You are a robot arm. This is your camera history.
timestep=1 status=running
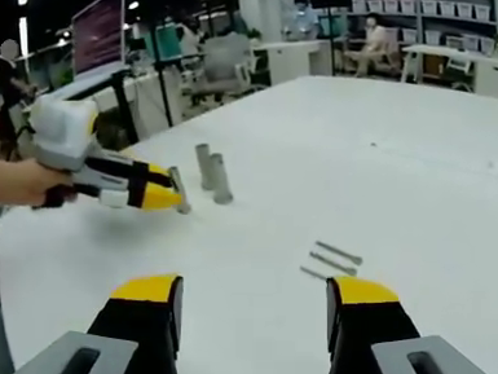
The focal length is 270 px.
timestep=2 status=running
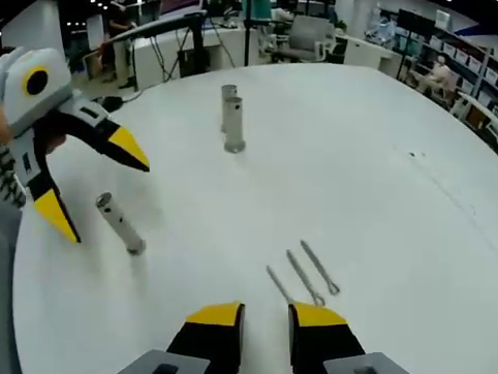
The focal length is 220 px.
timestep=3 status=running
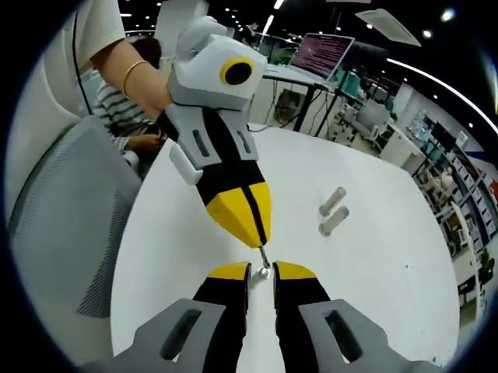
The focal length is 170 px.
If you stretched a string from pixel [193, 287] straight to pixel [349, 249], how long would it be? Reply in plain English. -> Looks like 266 millimeters.
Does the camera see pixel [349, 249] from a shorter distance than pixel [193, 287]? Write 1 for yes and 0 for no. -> 0
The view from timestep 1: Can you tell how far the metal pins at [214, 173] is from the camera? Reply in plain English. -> About 341 millimeters.
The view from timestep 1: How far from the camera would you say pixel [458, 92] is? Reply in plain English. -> Estimated at 697 millimeters.
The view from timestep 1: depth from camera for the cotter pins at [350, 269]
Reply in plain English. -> That's 234 millimeters.
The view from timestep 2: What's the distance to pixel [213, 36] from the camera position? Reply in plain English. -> About 1629 millimeters.
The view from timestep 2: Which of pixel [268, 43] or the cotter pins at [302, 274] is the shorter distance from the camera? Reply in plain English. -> Pretty sure it's the cotter pins at [302, 274].
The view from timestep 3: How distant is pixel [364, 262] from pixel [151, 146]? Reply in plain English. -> I get 785 millimeters.
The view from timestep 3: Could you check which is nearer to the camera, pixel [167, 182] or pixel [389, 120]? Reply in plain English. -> Looks like pixel [167, 182].
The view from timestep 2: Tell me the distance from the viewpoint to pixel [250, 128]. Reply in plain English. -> Around 301 millimeters.
